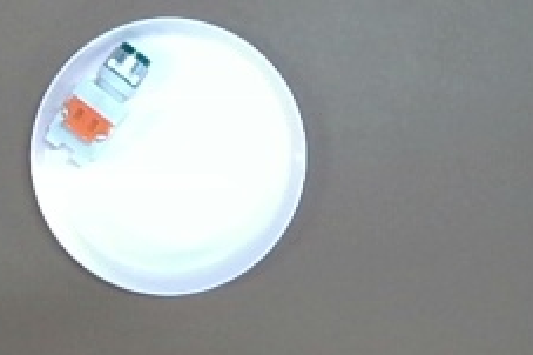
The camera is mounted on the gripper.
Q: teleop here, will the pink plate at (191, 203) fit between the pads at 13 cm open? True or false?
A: false
